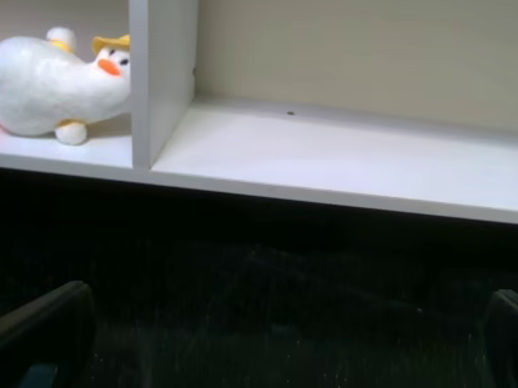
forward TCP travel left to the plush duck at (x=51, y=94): 8 inches
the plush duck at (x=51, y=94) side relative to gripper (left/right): Left
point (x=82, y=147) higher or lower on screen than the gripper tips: Higher
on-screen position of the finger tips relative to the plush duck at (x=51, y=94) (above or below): Below
